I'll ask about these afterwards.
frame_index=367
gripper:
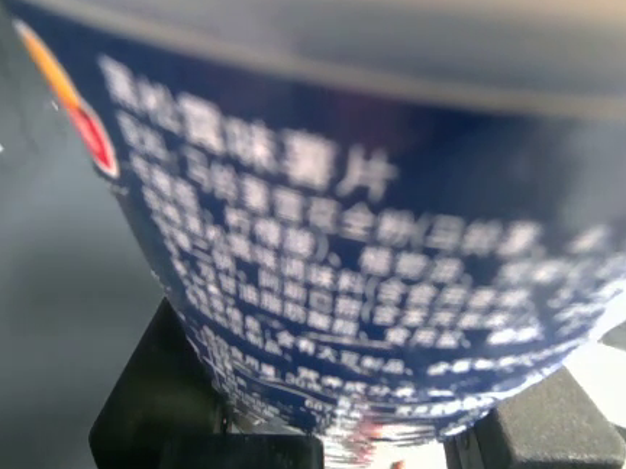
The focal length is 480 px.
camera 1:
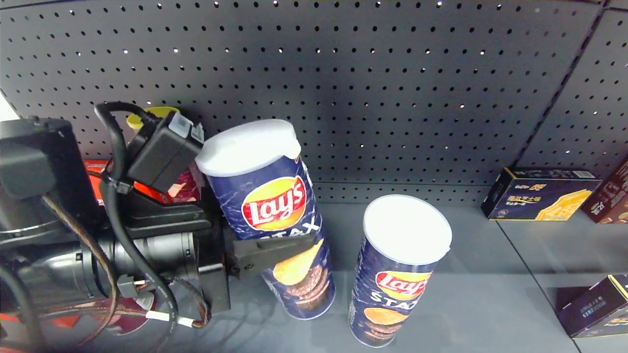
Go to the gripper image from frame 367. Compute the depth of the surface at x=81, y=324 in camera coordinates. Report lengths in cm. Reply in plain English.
From the look of it, the surface at x=81, y=324 is 25.2 centimeters from the camera.
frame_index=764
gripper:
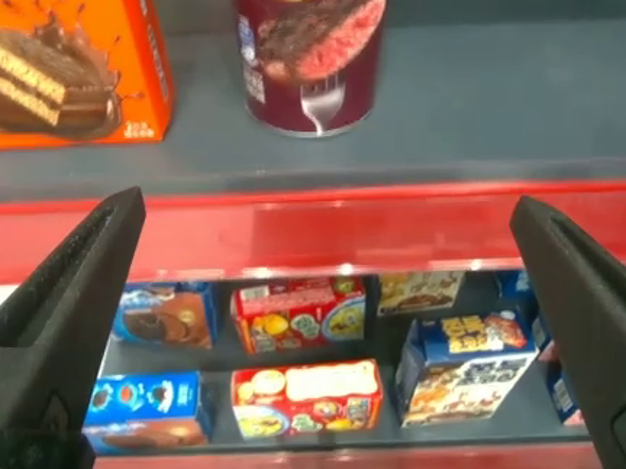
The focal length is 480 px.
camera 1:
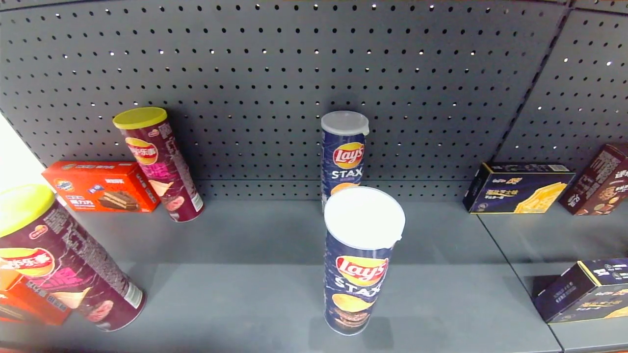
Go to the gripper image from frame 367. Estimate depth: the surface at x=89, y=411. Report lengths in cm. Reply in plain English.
From the look of it, the surface at x=89, y=411 is 22.4 centimeters from the camera.
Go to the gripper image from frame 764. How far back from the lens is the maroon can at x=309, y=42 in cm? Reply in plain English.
The maroon can at x=309, y=42 sits 19.3 centimeters from the camera.
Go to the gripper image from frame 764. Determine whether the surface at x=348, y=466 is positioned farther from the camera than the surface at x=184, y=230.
Yes
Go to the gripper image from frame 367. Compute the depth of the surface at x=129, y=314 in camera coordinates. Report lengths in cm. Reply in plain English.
The surface at x=129, y=314 has a depth from the camera of 26.2 centimeters.
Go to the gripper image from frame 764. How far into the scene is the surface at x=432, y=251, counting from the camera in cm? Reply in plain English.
The camera sees the surface at x=432, y=251 at a depth of 20.9 centimeters.
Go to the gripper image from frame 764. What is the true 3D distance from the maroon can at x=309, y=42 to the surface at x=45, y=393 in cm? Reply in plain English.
The straight-line distance between the maroon can at x=309, y=42 and the surface at x=45, y=393 is 16.4 centimeters.
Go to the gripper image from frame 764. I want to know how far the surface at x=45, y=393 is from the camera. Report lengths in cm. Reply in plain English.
The depth of the surface at x=45, y=393 is 7.4 centimeters.
